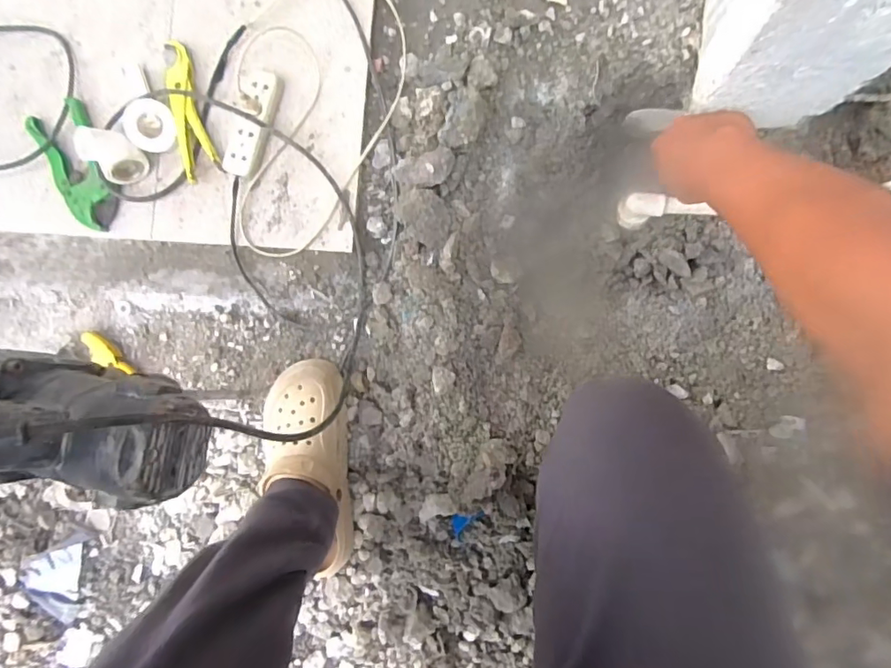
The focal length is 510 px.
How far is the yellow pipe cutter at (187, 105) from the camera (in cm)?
72.3
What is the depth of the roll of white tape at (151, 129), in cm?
72.3
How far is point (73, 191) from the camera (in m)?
0.731
